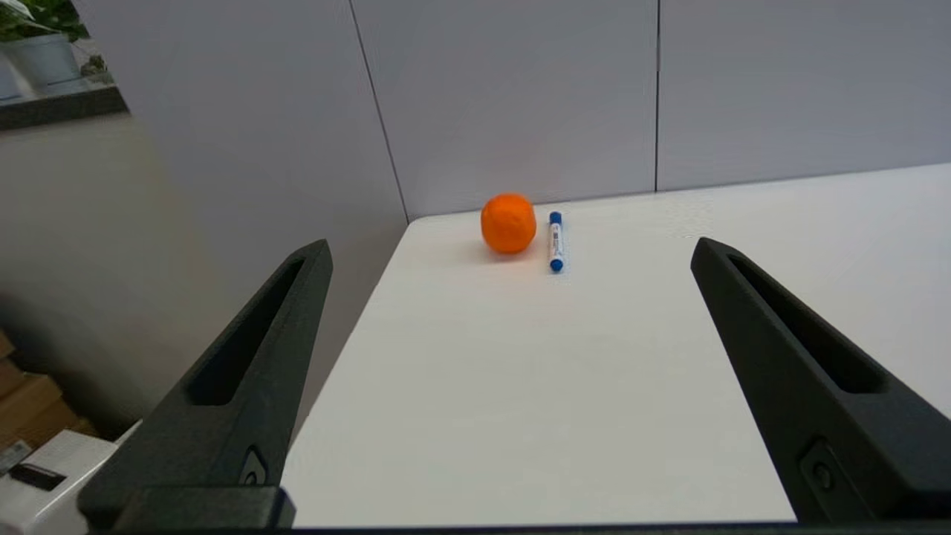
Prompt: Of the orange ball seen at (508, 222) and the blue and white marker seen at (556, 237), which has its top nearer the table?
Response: blue and white marker

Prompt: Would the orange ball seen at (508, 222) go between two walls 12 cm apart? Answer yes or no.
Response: yes

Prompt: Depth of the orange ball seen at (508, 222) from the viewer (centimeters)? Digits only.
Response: 61.0

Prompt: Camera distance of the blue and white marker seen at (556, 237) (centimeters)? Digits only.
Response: 63.8

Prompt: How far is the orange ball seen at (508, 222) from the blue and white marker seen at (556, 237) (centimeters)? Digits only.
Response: 7.2

